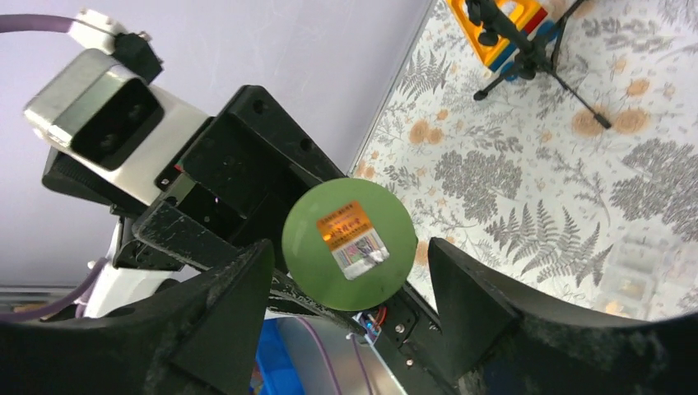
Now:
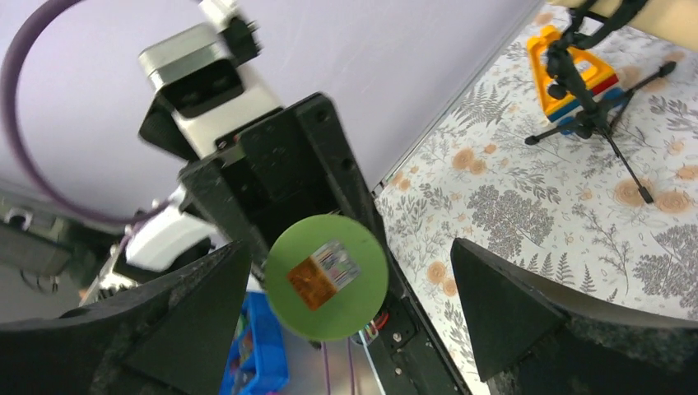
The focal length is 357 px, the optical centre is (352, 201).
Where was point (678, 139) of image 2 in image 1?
[619, 57]
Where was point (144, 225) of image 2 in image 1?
[91, 290]
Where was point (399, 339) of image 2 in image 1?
[402, 330]
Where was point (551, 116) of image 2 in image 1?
[491, 66]
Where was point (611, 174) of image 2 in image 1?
[564, 108]
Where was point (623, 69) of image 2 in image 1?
[549, 1]
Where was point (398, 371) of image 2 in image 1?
[410, 362]
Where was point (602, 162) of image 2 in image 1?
[553, 99]
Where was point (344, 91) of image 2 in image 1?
[283, 93]
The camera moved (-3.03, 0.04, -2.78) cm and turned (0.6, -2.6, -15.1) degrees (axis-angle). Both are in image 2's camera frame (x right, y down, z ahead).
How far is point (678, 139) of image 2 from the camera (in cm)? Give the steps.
Same point in image 1: (619, 57)
Lens distortion: small
Corrected for the turn = (619, 57) rotated by (-0.6, 2.6, 15.1) degrees = (673, 135)
Disparity in x = 673 - 678 = -5 px, too small to triangulate
Depth by eye ~ 43.2 cm
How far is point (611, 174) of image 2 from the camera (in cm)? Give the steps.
Same point in image 1: (564, 108)
Lens distortion: small
Corrected for the turn = (564, 108) rotated by (-0.6, 2.6, 15.1) degrees = (603, 171)
Disparity in x = 603 - 611 = -8 px, too small to triangulate
Depth by eye ~ 47.3 cm
